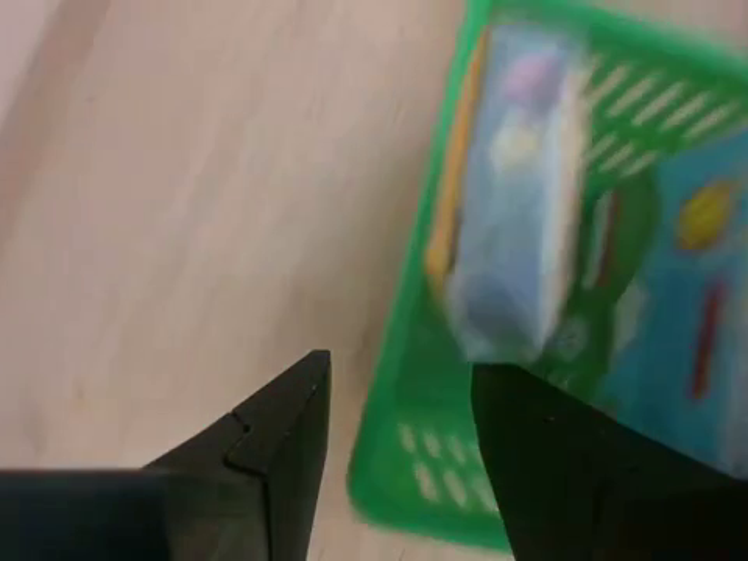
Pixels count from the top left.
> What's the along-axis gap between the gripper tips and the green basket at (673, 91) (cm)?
2.7
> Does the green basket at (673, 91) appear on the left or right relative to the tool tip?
right
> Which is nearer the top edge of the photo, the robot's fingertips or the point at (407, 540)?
the robot's fingertips
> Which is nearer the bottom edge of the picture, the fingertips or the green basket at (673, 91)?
the fingertips
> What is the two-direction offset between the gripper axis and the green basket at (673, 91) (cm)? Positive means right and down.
6.0, -5.7
